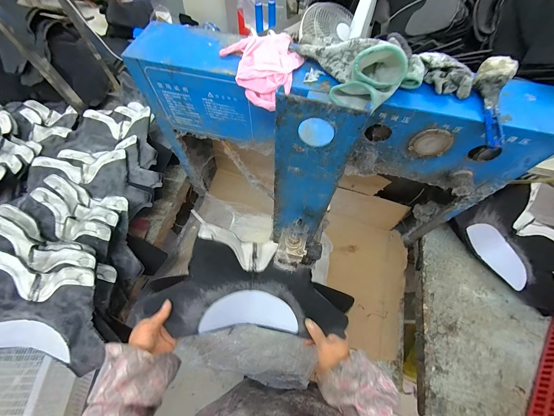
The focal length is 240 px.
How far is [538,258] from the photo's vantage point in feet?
1.832

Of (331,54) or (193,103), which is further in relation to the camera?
(193,103)

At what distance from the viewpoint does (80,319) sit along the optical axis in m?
0.460

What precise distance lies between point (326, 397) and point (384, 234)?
0.488 m

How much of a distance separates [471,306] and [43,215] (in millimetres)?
1022

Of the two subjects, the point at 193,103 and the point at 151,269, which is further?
the point at 151,269

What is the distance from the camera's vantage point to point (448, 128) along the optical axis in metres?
0.347

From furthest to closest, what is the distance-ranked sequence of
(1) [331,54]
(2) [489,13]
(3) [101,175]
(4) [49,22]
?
1. (4) [49,22]
2. (3) [101,175]
3. (2) [489,13]
4. (1) [331,54]

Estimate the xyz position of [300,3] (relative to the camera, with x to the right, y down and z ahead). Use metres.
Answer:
(0.078, -0.689, 0.796)

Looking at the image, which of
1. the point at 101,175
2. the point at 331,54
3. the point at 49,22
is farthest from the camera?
the point at 49,22

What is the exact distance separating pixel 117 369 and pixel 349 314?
526mm

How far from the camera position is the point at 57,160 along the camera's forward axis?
0.616 metres

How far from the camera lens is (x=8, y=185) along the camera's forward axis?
625mm

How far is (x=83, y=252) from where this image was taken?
47.7 centimetres

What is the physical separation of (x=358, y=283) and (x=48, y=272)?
717 millimetres

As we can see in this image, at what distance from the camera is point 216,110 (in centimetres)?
43.3

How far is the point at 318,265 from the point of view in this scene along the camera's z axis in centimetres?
66.8

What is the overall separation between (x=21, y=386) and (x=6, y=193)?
550 millimetres

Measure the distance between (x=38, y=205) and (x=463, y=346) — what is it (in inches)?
39.80

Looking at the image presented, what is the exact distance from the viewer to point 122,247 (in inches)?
21.56

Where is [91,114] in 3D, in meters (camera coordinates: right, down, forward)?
(-0.538, -0.272, 0.685)

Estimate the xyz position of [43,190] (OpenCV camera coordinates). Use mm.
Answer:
(-544, -42, 551)

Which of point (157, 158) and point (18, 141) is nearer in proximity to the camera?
point (157, 158)
